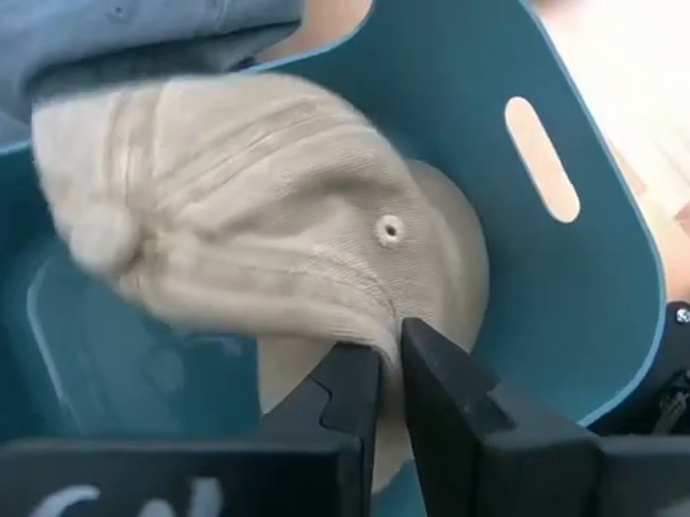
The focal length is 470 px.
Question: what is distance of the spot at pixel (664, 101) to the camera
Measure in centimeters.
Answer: ~33.1cm.

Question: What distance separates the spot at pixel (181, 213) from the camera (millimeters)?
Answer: ~101mm.

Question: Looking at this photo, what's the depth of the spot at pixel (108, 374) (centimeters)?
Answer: ~25.0cm.

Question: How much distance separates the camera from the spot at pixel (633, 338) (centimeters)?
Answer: ~17.9cm.

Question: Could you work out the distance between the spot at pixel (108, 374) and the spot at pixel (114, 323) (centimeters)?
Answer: ~2.7cm.

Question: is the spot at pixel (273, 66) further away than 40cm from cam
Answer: No.

